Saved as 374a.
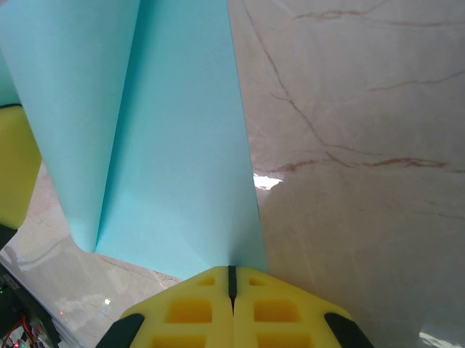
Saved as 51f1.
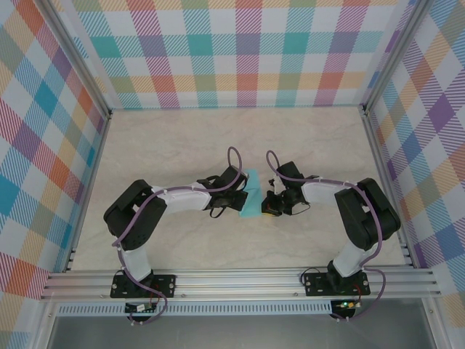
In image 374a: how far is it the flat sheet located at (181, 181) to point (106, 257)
Looks like 9.5 cm.

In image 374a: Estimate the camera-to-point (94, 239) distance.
Roughly 13.2 cm.

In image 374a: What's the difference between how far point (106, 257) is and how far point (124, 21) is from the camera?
About 8.8 cm.

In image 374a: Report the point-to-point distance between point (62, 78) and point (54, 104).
0.9 cm

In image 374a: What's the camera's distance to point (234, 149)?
Roughly 7.3 cm.

